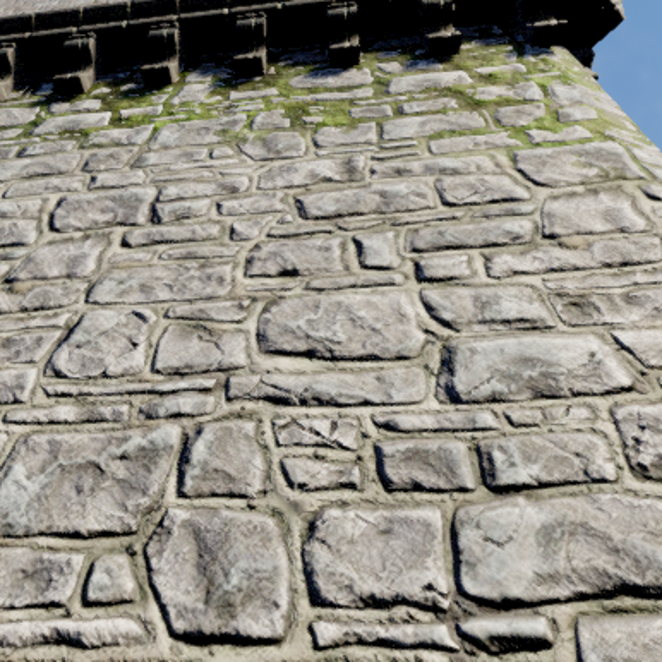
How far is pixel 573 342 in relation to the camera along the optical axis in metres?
2.91

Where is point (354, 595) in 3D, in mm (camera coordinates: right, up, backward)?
(78, -982, -2026)

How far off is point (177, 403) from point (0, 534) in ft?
3.15

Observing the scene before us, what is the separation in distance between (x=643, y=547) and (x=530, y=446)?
1.74ft

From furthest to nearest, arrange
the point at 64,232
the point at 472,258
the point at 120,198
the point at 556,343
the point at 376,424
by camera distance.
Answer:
the point at 120,198
the point at 64,232
the point at 472,258
the point at 556,343
the point at 376,424

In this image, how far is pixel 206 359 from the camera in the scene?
292 cm

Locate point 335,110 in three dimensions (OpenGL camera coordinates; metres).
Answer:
(0.01, 2.00, -5.08)

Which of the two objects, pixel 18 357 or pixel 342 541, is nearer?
pixel 342 541

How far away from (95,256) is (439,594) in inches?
118

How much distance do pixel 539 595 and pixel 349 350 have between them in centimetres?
139

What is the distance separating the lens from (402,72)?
559 centimetres

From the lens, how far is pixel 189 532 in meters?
2.21

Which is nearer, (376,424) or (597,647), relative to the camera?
(597,647)

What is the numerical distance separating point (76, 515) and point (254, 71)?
197 inches

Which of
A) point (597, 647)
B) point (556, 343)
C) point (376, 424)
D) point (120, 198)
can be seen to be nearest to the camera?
point (597, 647)

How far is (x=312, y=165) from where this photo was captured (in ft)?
14.3

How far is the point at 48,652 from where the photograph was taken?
6.18ft

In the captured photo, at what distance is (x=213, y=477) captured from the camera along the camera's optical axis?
2.39 metres

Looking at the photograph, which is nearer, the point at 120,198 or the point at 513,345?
the point at 513,345

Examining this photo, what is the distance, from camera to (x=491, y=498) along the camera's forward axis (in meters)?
2.30

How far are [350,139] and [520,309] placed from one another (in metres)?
2.30

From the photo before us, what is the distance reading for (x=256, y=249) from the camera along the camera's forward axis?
3612mm

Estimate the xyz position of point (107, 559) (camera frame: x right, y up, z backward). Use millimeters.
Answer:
(-918, -937, -2131)
